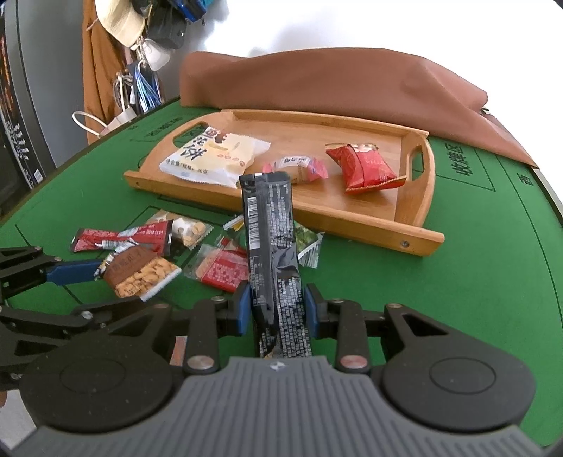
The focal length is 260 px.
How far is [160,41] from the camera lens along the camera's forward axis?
69.5 cm

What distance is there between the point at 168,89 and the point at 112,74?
15.60 inches

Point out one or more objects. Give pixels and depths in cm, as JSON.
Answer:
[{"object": "long black packet", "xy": [272, 252], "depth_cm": 14.5}, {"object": "white biscuit bag", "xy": [214, 154], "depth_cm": 28.1}, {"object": "wooden tray", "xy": [369, 224], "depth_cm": 20.1}, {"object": "small candy", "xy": [298, 168], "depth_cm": 26.6}, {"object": "red pouch", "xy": [366, 166], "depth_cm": 23.9}]

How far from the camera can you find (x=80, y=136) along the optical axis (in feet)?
3.338

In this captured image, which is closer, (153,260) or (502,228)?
(153,260)

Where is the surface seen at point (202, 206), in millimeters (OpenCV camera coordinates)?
(-81, -19, 282)

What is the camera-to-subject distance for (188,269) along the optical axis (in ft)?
0.708

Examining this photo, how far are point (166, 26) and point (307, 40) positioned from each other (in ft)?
1.709

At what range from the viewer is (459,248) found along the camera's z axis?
8.06 inches

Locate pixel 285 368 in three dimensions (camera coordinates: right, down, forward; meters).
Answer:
(0.002, 0.034, 0.055)

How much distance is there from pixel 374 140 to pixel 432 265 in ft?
0.753

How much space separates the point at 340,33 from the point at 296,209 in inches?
34.53

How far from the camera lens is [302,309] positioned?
130 millimetres

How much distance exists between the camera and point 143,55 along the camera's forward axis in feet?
2.295

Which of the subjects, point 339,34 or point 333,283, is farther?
point 339,34

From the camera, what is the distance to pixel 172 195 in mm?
298

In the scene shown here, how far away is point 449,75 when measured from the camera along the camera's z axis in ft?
1.519

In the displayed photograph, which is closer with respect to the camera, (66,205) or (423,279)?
(423,279)
